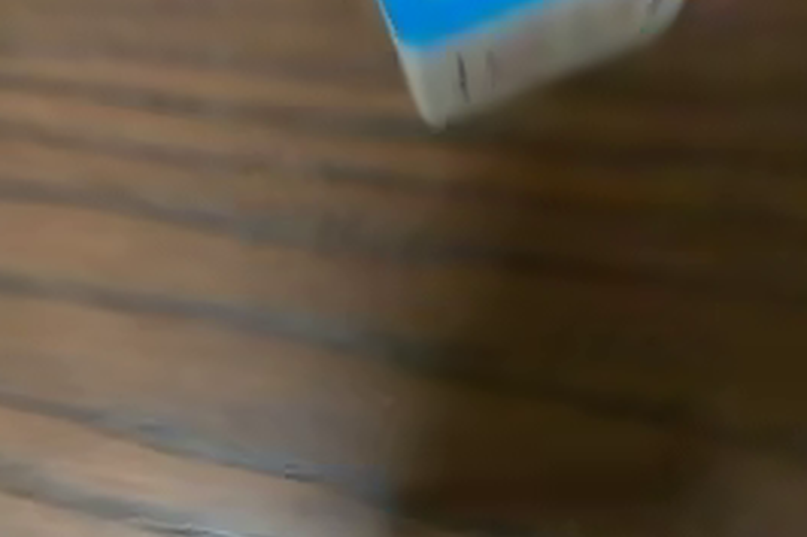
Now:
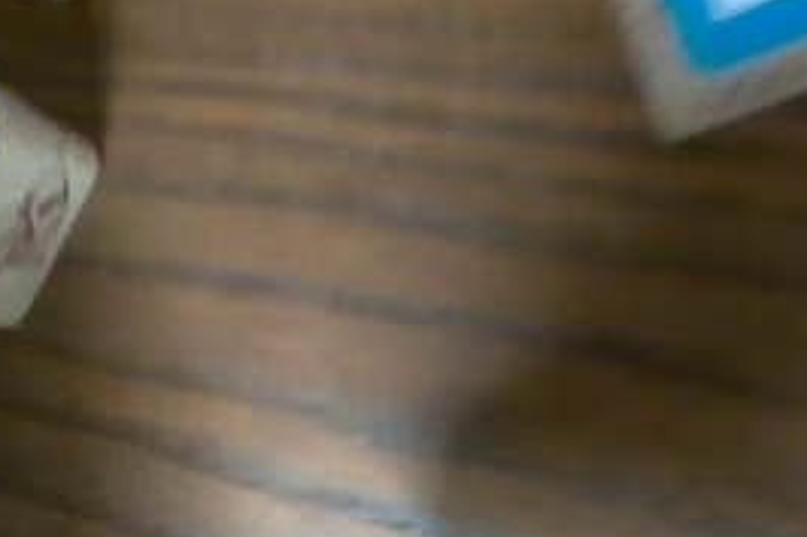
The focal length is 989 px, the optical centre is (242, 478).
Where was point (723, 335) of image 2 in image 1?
[488, 327]
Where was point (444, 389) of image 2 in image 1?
[216, 390]
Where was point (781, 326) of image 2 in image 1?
[544, 317]
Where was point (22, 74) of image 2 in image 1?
out of view
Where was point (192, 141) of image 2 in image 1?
out of view
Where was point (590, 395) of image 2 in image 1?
[360, 393]
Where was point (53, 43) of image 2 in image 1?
out of view
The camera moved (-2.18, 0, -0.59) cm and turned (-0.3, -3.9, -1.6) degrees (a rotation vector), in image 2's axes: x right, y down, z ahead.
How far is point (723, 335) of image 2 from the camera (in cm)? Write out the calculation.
Match in image 1: (488, 327)
Lens distortion: small
Without the rotation = (488, 327) rotated by (0.3, 3.9, 1.6) degrees = (565, 327)
Disparity in x = 565 − 723 = -158 px
Pixels from centre = 565 − 242 = 323 px
Depth = (focal length × move right − pixels from centre × move ahead) / disparity = (989 × (-2.18) − 323 × (-0.59)) / (-158) = (-2156.02 − (-190.57)) / (-158) = -1965.45 / (-158) = 12.4 cm
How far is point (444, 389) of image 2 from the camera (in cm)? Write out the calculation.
Match in image 1: (216, 390)
Lens distortion: small
Without the rotation = (216, 390) rotated by (0.3, 3.9, 1.6) degrees = (286, 385)
Disparity in x = 286 − 444 = -158 px
Pixels from centre = 286 − 242 = 44 px
Depth = (focal length × move right − pixels from centre × move ahead) / disparity = (989 × (-2.18) − 44 × (-0.59)) / (-158) = (-2156.02 − (-25.96)) / (-158) = -2130.06 / (-158) = 13.5 cm
